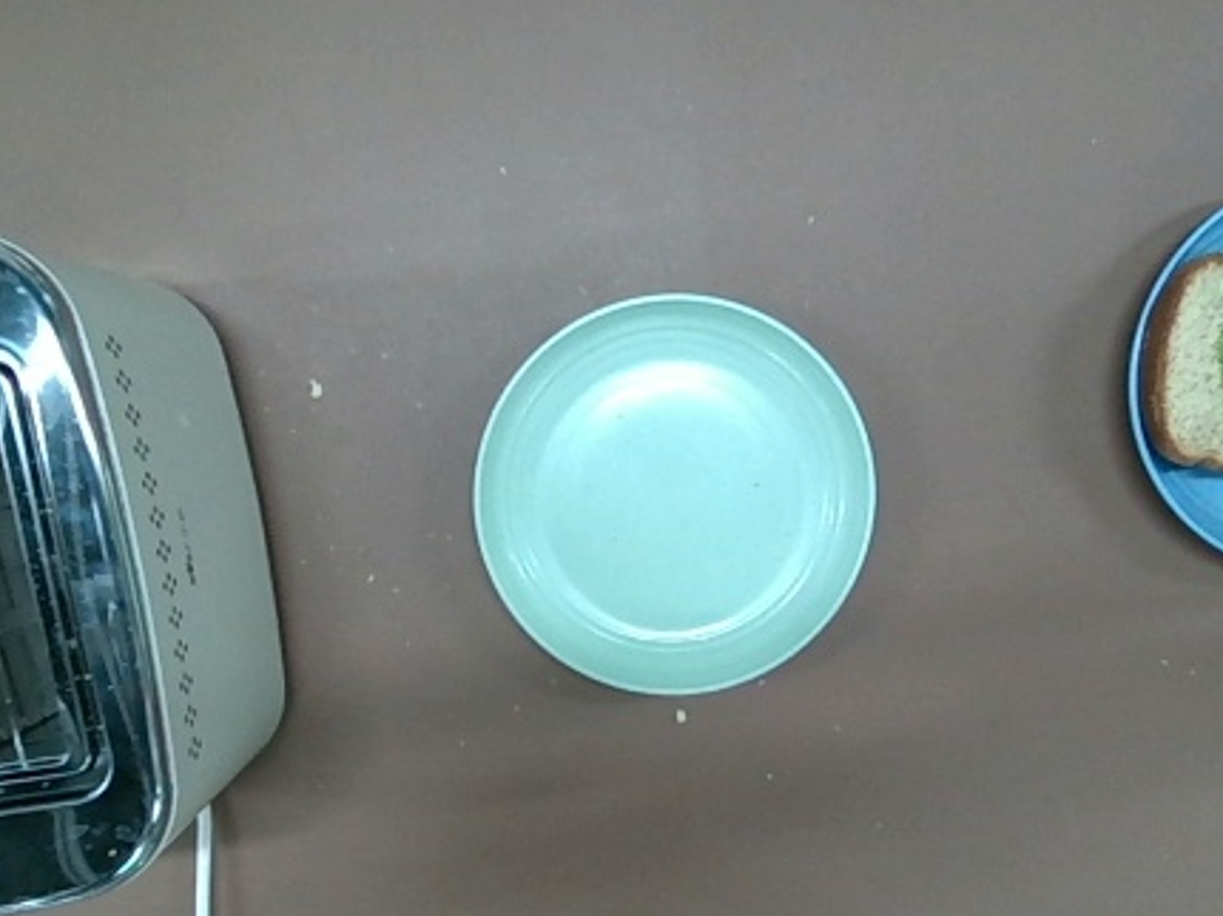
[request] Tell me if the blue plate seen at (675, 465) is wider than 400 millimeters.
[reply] No
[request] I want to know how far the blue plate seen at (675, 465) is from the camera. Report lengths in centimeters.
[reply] ~56.1 centimeters
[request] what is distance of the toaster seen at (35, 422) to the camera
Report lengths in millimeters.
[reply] ~382 millimeters
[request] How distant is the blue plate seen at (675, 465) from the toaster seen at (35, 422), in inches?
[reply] ~11.7 inches
